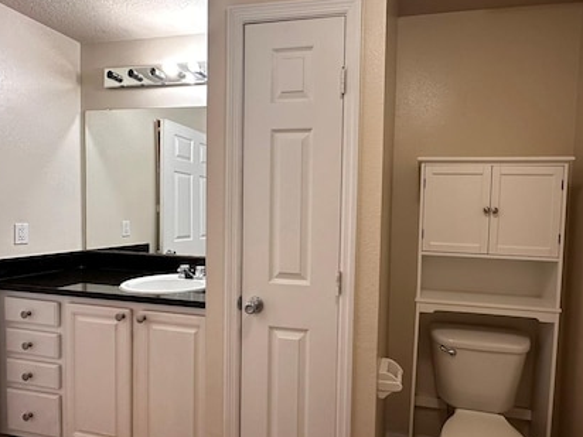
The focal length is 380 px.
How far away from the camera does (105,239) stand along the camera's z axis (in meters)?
2.72

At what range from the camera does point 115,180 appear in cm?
270

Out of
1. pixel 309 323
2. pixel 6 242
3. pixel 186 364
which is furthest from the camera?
pixel 6 242

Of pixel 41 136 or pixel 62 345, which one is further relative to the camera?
pixel 41 136

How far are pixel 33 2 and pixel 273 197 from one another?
5.93 ft

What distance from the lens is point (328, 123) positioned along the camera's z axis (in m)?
1.45

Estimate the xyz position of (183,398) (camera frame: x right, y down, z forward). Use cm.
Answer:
(-48, 84, 184)

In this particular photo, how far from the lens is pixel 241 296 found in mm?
1596

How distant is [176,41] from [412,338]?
2.26 metres

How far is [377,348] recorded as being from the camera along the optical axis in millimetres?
1433

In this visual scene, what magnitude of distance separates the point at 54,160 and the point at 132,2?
1.08 metres

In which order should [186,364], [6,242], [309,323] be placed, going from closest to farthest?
[309,323] < [186,364] < [6,242]

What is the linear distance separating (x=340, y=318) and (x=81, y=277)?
1708 mm

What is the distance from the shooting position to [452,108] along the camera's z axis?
1924 mm

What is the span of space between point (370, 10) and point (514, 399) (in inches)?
73.5

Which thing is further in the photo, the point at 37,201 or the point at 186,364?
the point at 37,201

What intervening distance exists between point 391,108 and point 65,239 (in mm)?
2206

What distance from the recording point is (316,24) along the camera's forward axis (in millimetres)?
1460

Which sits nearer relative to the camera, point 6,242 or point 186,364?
point 186,364

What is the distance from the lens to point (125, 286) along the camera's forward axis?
2.14m

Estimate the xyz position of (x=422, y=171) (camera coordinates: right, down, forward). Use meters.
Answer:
(0.63, -0.22, 1.75)

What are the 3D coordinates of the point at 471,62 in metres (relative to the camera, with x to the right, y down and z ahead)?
(0.95, -0.81, 1.89)

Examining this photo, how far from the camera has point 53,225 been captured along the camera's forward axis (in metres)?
2.59
